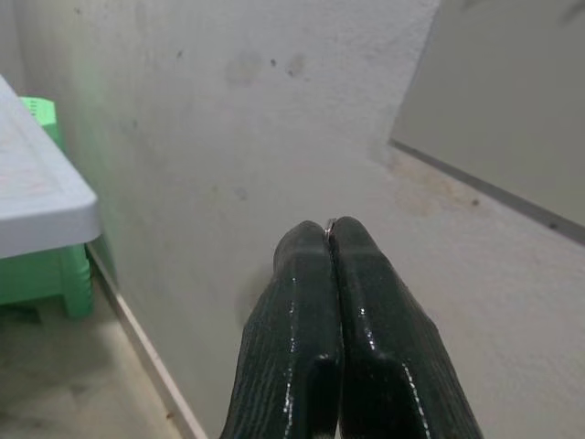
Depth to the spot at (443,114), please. 29.2 centimeters
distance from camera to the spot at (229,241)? 57.6 centimeters
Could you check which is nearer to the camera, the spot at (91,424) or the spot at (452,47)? the spot at (452,47)
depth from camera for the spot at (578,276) 24.3 centimeters
